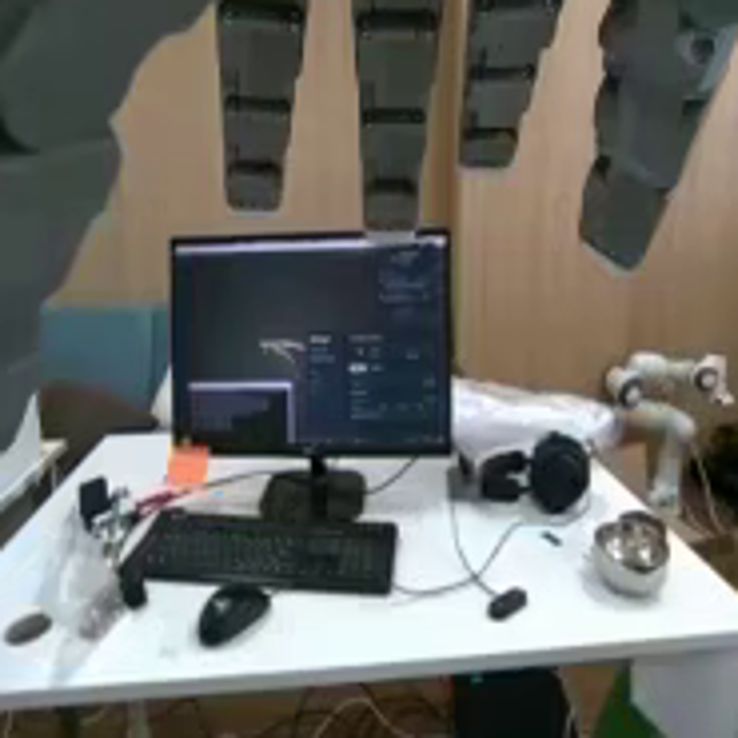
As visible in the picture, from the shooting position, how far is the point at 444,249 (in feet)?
3.42

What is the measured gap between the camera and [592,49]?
8.914 feet

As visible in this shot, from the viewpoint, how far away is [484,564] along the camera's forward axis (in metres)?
0.91

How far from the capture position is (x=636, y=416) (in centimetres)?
278.9

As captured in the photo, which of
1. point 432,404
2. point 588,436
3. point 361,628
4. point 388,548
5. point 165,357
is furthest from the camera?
point 165,357

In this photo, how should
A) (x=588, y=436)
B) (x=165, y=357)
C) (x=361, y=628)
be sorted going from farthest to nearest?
(x=165, y=357), (x=588, y=436), (x=361, y=628)

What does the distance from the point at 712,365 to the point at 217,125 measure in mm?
2678

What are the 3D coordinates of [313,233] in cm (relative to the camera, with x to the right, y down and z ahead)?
(-10.9, -19.9, 105.8)

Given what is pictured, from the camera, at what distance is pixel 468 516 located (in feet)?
3.45

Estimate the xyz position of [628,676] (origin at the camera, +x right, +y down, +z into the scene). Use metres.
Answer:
(0.618, 0.552, 1.317)

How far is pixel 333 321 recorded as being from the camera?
1058 mm

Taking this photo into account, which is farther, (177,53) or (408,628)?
(177,53)

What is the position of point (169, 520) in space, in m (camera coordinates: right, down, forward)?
(-0.367, 0.210, 1.008)

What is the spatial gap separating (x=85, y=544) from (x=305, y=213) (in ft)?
7.43

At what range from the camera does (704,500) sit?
311.2 centimetres

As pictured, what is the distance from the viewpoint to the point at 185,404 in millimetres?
1077

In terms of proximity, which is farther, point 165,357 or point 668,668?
point 165,357

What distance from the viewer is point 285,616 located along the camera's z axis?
804 millimetres

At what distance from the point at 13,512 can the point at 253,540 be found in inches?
23.51

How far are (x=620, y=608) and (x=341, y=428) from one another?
52.6 cm

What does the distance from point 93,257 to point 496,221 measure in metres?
2.07

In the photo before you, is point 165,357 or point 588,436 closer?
point 588,436

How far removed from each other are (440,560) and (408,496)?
0.668ft
